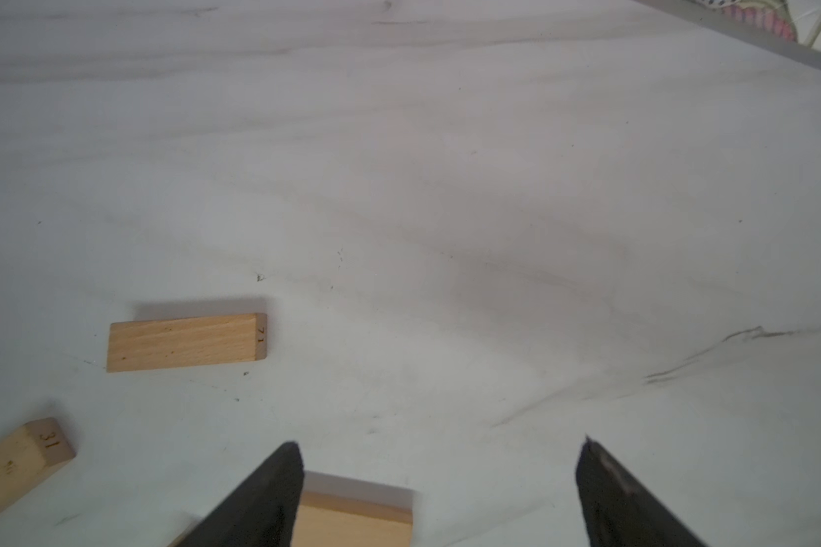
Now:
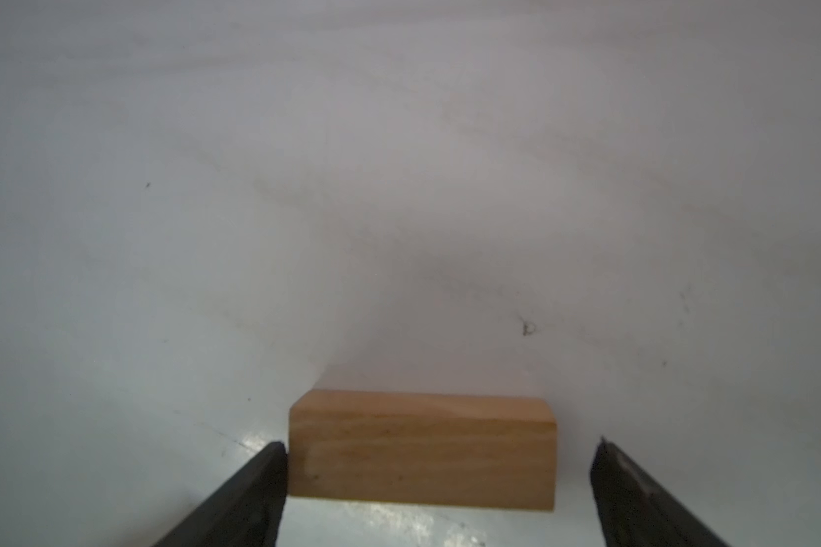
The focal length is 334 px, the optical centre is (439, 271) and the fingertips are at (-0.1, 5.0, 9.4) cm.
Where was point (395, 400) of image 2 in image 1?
[175, 322]
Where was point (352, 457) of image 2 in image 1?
[144, 344]
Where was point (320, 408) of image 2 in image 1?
[129, 321]
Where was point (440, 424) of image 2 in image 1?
[190, 321]
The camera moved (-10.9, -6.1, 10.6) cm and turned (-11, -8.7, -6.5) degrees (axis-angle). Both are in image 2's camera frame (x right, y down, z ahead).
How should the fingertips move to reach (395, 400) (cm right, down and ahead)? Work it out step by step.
In image 1: (175, 322)
Lens distortion: small
Without the rotation = (175, 322) rotated by (11, 8.7, 6.5) degrees = (249, 231)
Disparity in y = 231 - 400 = -169 px
Pixels from centre = 231 - 271 = -40 px
Depth = (focal length × move down - pixels from centre × move ahead) / disparity = (334 × (-6.1) - (-40) × 10.6) / (-169) = (-2037.4 - (-424)) / (-169) = -1613.4 / (-169) = 9.5 cm
Right of the camera ≈ -1.2 cm
Down from the camera ≈ 3.5 cm
Offset = (right, down, depth) - fingertips = (-1.2, 3.5, 9.5) - (-0.1, 5.0, 9.4) = (-1.1, -1.5, 0.1) cm
Between the fingers? maybe
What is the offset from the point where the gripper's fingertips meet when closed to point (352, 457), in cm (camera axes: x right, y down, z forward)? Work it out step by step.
In image 1: (144, 344)
Lens distortion: small
Without the rotation = (144, 344) rotated by (11, 8.7, 6.5) degrees = (225, 248)
Disparity in y = 248 - 457 = -209 px
Pixels from centre = 248 - 271 = -23 px
Depth = (focal length × move down - pixels from centre × move ahead) / disparity = (334 × (-6.1) - (-23) × 10.6) / (-209) = (-2037.4 - (-243.8)) / (-209) = -1793.6 / (-209) = 8.6 cm
Right of the camera ≈ -2.2 cm
Down from the camera ≈ 4.5 cm
Offset = (right, down, depth) - fingertips = (-2.2, 4.5, 8.6) - (-0.1, 5.0, 9.4) = (-2.1, -0.5, -0.8) cm
Between the fingers? maybe
